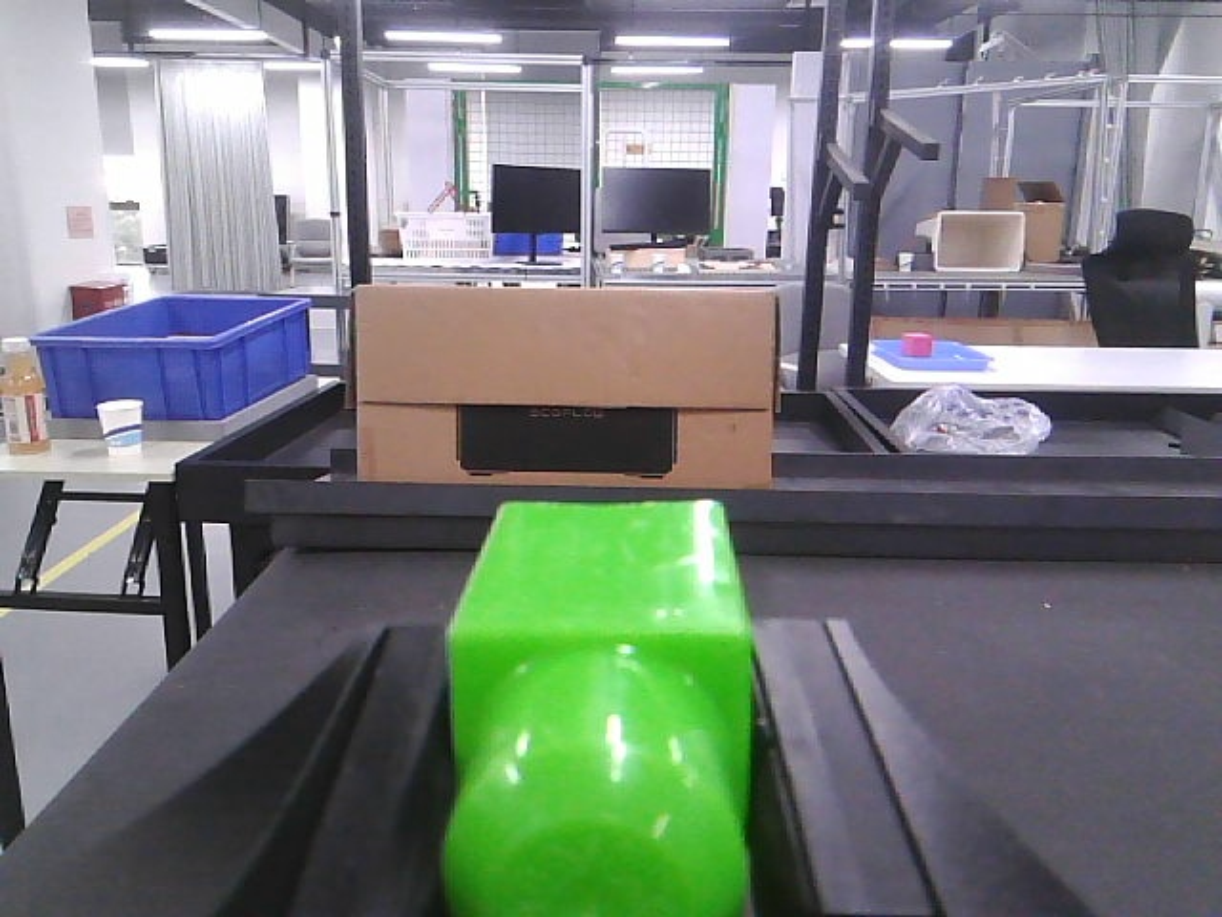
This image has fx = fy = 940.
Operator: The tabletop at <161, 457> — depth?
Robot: 145.9 centimeters
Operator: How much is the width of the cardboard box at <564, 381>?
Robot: 20.8 centimeters
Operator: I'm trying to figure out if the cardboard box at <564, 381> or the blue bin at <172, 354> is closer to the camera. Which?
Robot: The cardboard box
